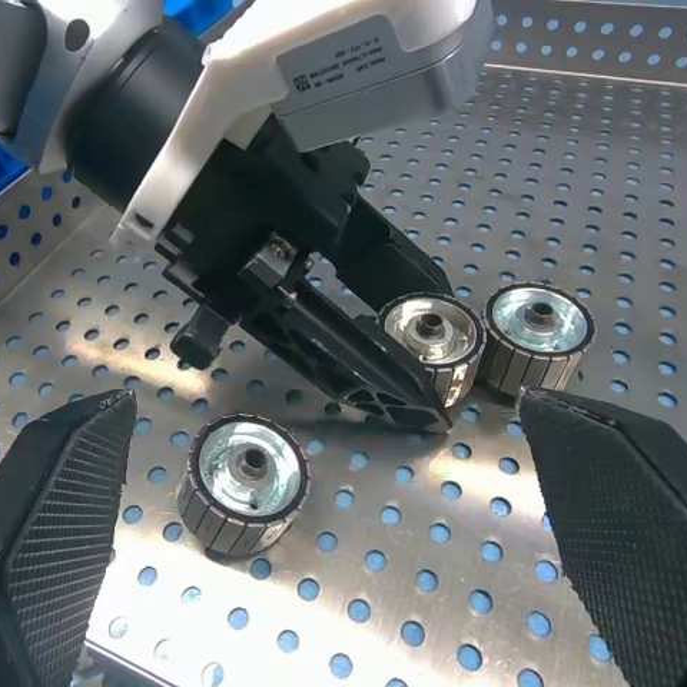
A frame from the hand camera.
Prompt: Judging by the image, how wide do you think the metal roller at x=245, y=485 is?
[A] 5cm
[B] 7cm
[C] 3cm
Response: [C] 3cm

